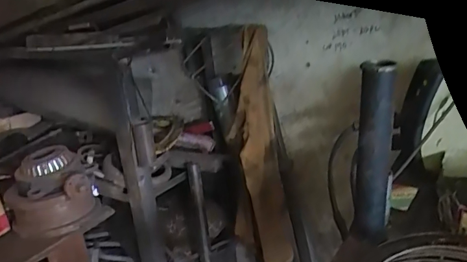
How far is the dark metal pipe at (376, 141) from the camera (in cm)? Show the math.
Endpoints: (381, 60), (369, 241)
Actual span ≈ 28.5 cm
Span in pixels = sqrt((381 - 369)^2 + (241 - 60)^2) = 181 px
Focal length ≈ 440 px
Distance = focal length * actual span / span in pixels = 440 * 28.5 / 181 = 69.3 cm
